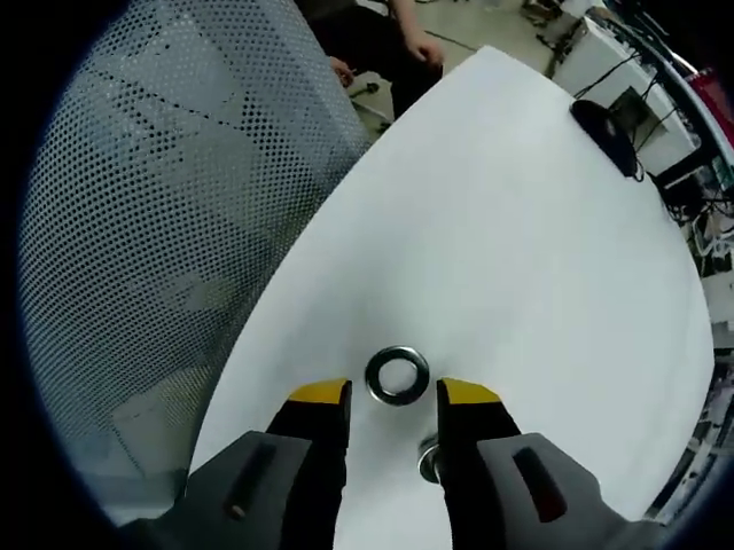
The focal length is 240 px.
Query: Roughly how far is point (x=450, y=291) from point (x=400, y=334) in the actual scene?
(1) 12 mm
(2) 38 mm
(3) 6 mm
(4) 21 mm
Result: 2
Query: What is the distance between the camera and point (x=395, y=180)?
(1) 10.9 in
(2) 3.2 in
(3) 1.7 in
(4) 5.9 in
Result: 4
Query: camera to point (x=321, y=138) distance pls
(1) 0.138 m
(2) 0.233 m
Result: 1
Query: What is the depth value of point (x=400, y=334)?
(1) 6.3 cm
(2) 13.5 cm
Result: 2
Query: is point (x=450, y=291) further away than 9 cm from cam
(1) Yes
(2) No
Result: 1
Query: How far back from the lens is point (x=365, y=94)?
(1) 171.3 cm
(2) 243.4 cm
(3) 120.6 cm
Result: 3
